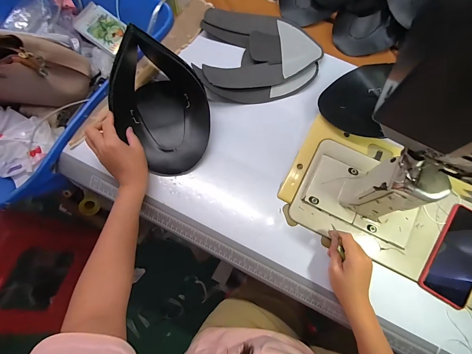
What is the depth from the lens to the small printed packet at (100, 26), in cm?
75.5
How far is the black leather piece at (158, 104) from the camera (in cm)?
49.9
